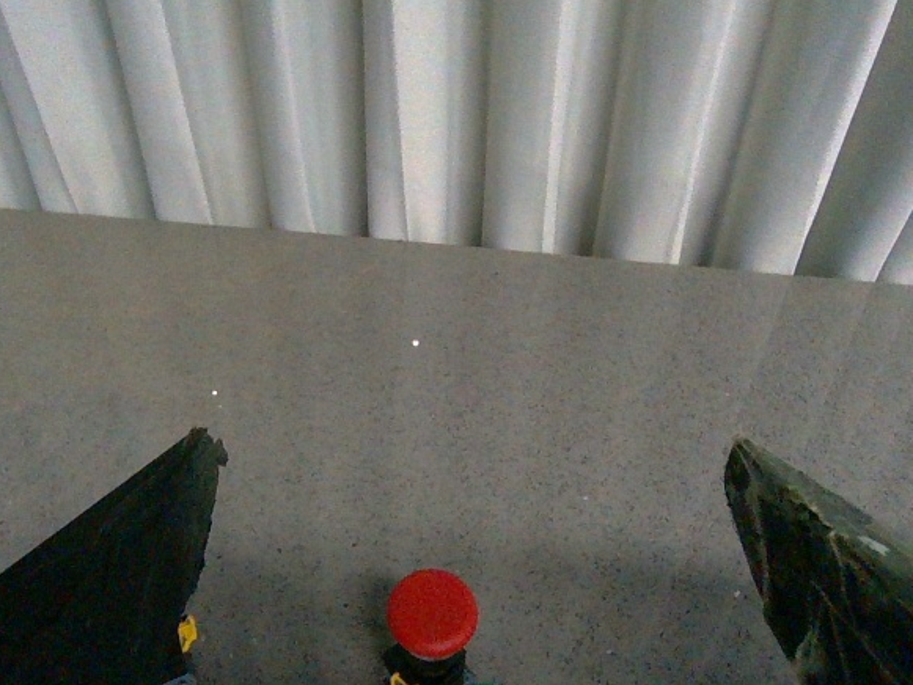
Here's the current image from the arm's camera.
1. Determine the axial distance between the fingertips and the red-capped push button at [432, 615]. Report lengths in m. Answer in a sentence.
Ignoring sideways offset, the red-capped push button at [432, 615] is ahead of the fingertips along the tool axis by 0.084 m.
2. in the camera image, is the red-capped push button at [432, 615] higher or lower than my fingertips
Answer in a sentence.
The red-capped push button at [432, 615] is lower in the camera image.
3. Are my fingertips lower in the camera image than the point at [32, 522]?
No.
